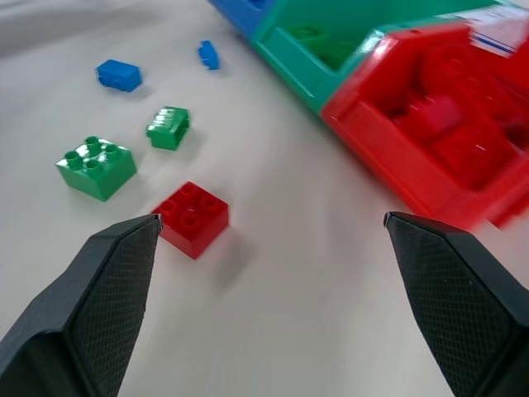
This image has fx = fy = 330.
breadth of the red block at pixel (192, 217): 3.4 centimetres
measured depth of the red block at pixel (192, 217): 17.4 centimetres
